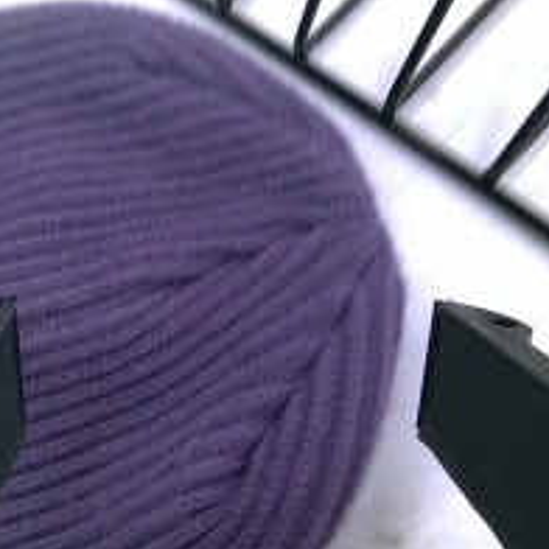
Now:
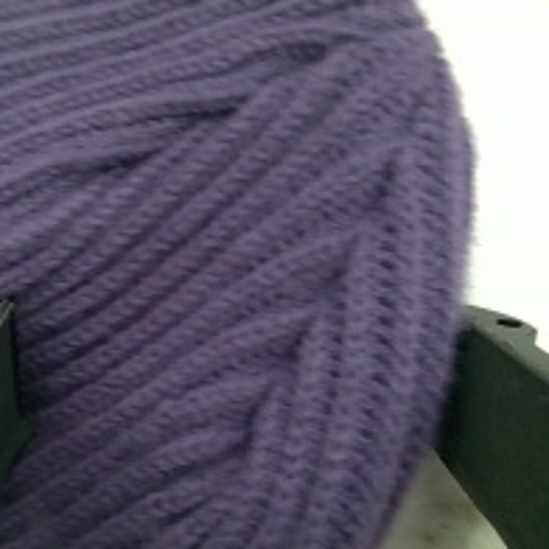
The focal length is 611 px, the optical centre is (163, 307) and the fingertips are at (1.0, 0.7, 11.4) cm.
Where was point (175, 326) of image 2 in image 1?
[207, 388]
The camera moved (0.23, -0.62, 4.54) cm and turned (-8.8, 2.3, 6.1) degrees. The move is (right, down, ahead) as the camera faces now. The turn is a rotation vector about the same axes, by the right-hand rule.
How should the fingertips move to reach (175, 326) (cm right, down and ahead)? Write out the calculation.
Same point in image 1: (207, 388)
Lens distortion: small
Without the rotation = (207, 388) rotated by (8.8, -2.3, -6.1) degrees = (185, 290)
Disparity in y = 290 - 326 = -36 px
Pixels from centre = 290 - 307 = -17 px
Depth = (focal length * move down - pixels from centre * move ahead) / disparity = (611 * (-0.62) - (-17) * 4.54) / (-36) = (-378.82 - (-77.18)) / (-36) = -301.64 / (-36) = 8.4 cm
Right of the camera = (x - centre x) * depth / focal length = (175 - 163) * 8.4 / 611 = 0.2 cm
Down from the camera = (y - centre y) * depth / focal length = (326 - 307) * 8.4 / 611 = 0.3 cm
From the fingertips = (right, down, depth) - fingertips = (0.2, 0.3, 8.4) - (1.0, 0.7, 11.4) = (-0.8, -0.4, -3.0) cm
If I closed now, would that point be between the fingertips? maybe
